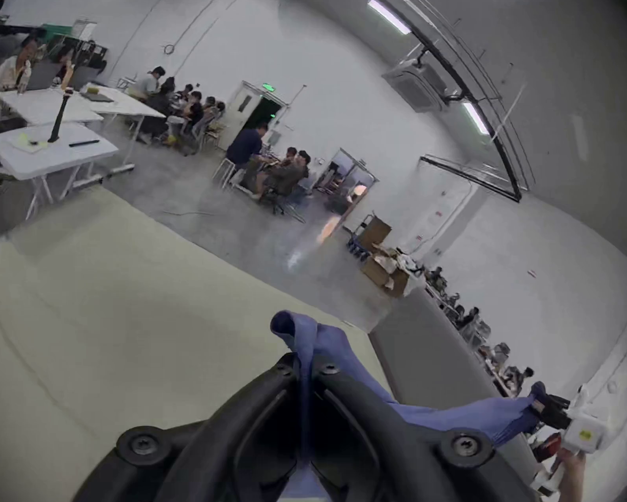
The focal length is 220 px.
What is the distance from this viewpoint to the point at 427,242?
733.5 centimetres

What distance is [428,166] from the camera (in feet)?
22.977

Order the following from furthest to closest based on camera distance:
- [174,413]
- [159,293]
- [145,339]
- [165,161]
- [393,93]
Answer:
1. [393,93]
2. [165,161]
3. [159,293]
4. [145,339]
5. [174,413]

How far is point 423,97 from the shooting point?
9.548 feet

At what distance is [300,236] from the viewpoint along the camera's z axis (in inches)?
162.83

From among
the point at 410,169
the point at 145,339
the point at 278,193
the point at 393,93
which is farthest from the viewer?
the point at 410,169

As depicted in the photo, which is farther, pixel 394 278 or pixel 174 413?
pixel 394 278

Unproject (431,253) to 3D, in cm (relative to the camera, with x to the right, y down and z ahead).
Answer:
(415.2, 9.0, 725.1)

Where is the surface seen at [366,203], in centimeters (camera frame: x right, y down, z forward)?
(180.1, -161.6, 735.9)

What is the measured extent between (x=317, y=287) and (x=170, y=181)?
2.370 metres

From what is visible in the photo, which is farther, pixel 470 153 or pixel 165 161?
pixel 470 153

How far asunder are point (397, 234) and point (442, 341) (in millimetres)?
7568

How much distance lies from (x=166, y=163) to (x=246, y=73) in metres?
4.167

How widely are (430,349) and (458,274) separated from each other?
6.791 meters

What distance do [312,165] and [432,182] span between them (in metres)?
4.482

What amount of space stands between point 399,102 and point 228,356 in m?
7.822

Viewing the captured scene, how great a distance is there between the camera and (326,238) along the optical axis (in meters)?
5.265

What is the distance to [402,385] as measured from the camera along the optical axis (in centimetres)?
106.5

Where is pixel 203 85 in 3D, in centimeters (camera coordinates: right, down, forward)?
(-302.0, -467.9, 467.9)

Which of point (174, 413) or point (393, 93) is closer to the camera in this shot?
point (174, 413)

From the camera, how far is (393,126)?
6.186m

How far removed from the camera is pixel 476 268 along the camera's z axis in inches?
235.08

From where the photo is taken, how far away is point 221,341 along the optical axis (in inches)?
28.75
